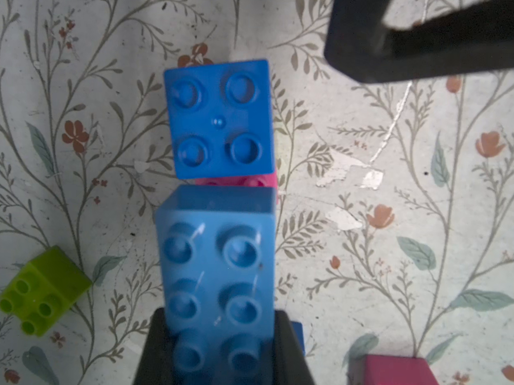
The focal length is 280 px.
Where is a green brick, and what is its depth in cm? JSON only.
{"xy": [51, 282], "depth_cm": 14.9}
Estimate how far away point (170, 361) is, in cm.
6.8
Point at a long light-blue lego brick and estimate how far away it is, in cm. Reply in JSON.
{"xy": [216, 222], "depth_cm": 6.9}
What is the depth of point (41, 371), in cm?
18.5
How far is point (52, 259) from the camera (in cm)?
15.8
